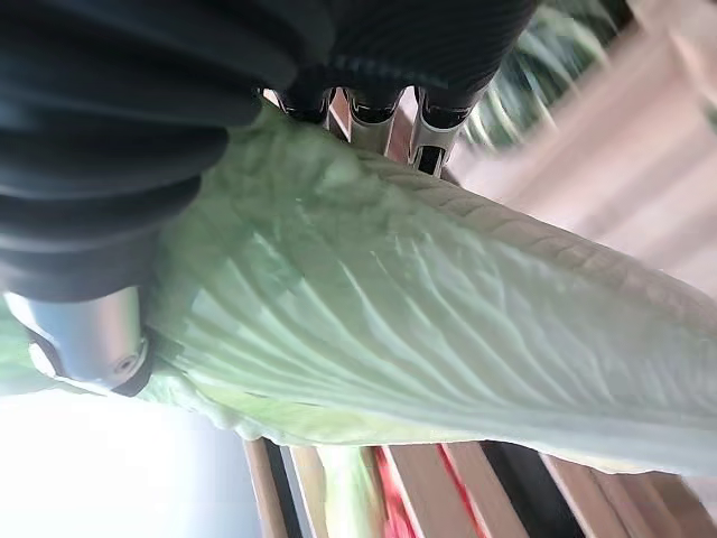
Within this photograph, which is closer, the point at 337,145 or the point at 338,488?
the point at 337,145

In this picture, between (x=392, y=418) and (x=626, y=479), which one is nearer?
(x=392, y=418)

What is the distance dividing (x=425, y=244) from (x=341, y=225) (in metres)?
0.022

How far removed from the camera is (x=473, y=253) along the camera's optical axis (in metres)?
0.093

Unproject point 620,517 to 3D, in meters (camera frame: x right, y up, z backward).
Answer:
(0.342, -0.281, -0.440)

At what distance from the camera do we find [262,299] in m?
0.091

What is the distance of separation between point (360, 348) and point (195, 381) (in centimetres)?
4.9

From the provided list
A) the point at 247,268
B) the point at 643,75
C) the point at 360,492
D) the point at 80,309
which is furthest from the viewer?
the point at 360,492

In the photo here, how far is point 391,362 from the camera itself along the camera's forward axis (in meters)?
0.100

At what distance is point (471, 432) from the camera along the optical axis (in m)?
0.114

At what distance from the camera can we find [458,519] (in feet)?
1.349

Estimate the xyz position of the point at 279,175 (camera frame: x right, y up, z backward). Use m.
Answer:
(-0.016, 0.029, -0.090)

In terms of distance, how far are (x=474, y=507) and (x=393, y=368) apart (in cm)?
42.6

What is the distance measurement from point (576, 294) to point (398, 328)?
0.049 meters

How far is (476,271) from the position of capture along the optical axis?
9.4 cm

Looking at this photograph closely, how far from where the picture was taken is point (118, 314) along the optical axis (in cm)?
7.5

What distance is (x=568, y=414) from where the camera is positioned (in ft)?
0.348

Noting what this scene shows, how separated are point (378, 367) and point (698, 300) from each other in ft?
0.308

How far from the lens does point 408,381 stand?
103 mm

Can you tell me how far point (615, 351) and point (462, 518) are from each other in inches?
15.90

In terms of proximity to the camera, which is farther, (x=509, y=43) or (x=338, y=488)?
(x=338, y=488)

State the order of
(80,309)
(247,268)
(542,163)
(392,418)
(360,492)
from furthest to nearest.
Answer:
(360,492) > (542,163) > (392,418) > (247,268) > (80,309)

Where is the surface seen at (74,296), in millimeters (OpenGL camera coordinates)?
(-48, -1, -64)
